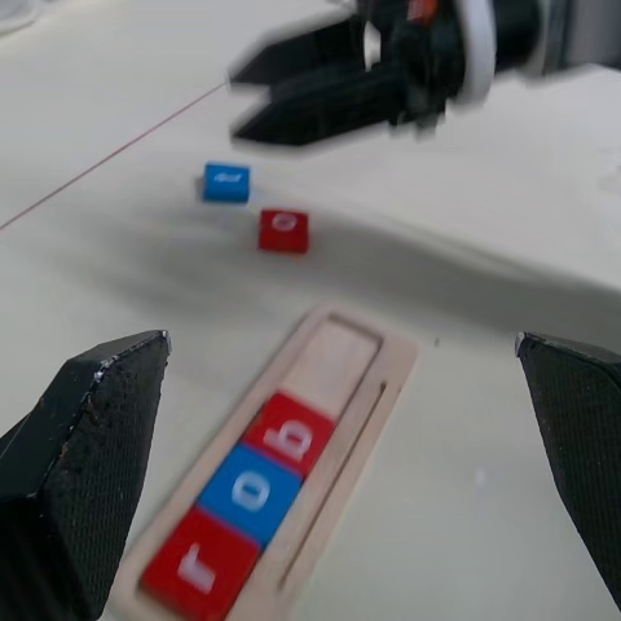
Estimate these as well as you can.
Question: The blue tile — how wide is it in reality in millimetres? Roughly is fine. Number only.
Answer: 28

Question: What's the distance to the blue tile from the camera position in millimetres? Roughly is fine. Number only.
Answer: 327

